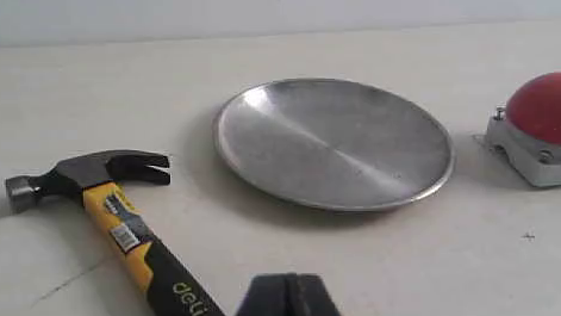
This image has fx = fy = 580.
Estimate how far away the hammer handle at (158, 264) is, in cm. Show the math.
Actual size ≈ 2.6 cm
Edges: (135, 281), (173, 254)
Size in the image = sqrt((173 - 135)^2 + (281 - 254)^2) = 47 px
Depth = focal length * actual size / size in the image = 580 * 2.6 / 47 = 32.1 cm
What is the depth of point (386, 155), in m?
0.494
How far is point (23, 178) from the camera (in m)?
0.412
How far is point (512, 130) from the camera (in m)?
0.492
